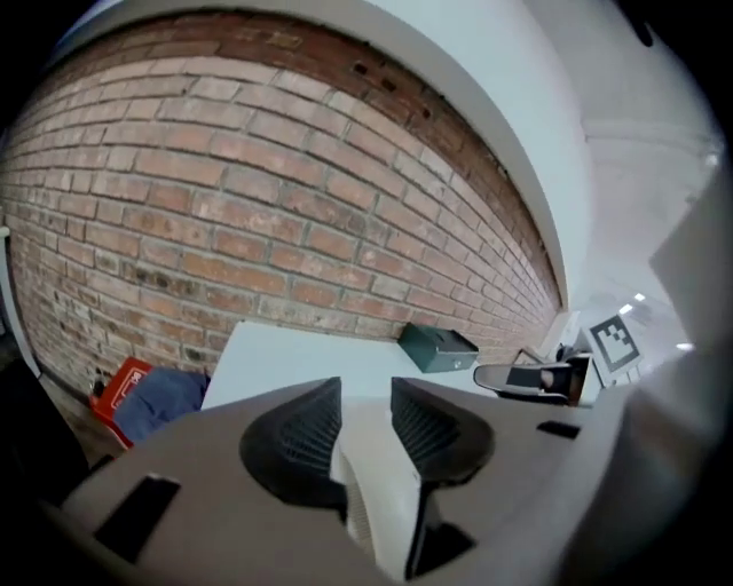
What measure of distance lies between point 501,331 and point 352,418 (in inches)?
41.02

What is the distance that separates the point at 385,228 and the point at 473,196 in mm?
340

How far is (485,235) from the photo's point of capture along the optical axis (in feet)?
1.75

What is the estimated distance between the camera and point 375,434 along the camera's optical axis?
227 mm

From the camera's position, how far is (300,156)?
276 mm

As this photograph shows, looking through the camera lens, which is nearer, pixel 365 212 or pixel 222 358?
pixel 222 358

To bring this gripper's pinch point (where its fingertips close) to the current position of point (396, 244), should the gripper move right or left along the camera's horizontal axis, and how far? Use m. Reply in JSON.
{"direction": "right", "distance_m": 0.069}

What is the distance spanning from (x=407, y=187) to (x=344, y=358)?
0.43 meters

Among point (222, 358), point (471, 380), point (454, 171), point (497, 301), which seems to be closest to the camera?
point (222, 358)

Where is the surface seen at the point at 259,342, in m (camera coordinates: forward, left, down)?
(0.311, 0.216, 0.099)

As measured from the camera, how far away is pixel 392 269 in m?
0.44

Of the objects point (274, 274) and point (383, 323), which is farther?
point (383, 323)

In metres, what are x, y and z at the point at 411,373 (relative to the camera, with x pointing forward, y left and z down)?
(0.408, -0.115, 0.203)

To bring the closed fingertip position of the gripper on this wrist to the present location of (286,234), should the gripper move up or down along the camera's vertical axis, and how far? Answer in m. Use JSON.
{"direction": "up", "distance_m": 0.175}

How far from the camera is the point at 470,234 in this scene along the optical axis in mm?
504

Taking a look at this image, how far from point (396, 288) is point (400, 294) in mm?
22

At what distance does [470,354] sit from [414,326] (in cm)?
20.8

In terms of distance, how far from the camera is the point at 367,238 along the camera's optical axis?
38.9cm

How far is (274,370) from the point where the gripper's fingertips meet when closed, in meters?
0.25

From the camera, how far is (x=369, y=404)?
280mm

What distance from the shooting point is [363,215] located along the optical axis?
0.37 m

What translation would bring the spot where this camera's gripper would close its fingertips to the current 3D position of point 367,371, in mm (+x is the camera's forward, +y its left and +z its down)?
(254, 6, 118)

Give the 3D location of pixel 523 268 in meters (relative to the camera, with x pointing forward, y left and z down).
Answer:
(0.746, -0.858, -0.139)

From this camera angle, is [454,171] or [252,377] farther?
[454,171]

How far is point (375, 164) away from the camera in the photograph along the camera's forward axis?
331 millimetres

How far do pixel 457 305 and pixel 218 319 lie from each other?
28.86 inches

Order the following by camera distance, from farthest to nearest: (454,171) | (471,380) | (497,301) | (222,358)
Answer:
(497,301)
(471,380)
(454,171)
(222,358)
